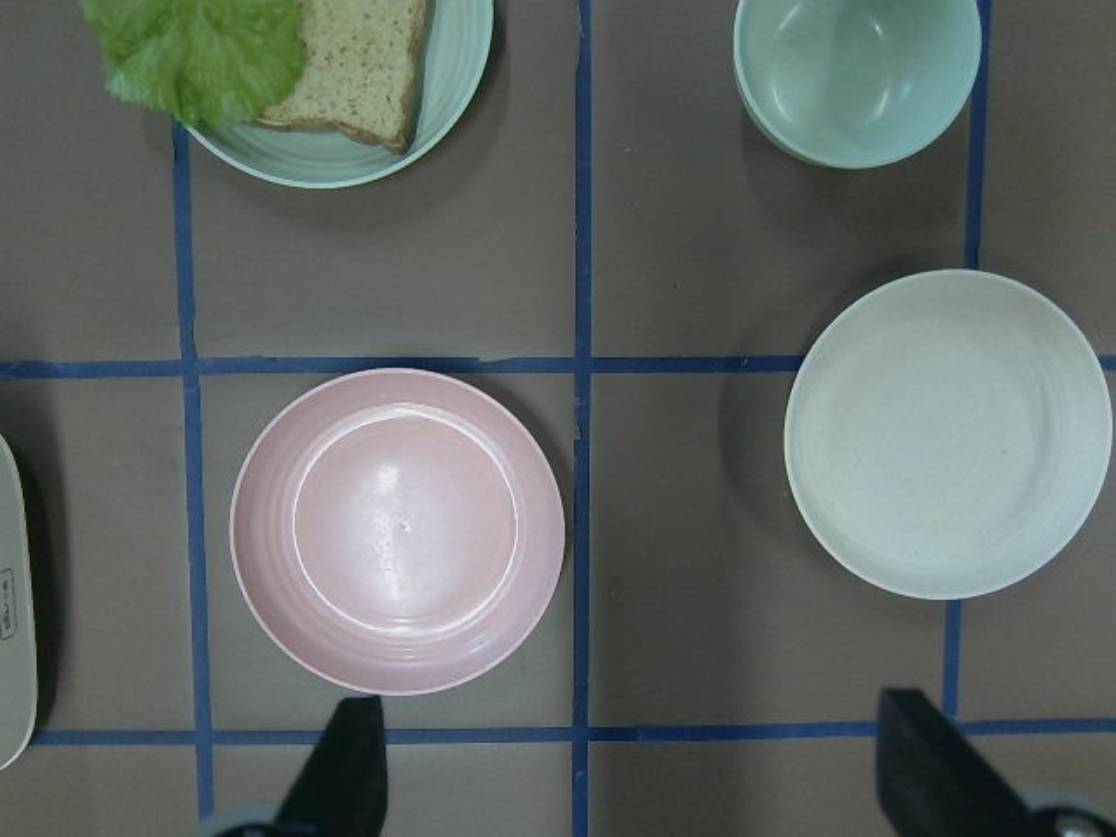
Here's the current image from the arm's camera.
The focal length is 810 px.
Operator: How far is the pink plate from me, looking through this camera?
Robot: 20.0 in
Operator: Planning a pinch grasp on the pink plate: how wide is it?
Robot: 8.0 in
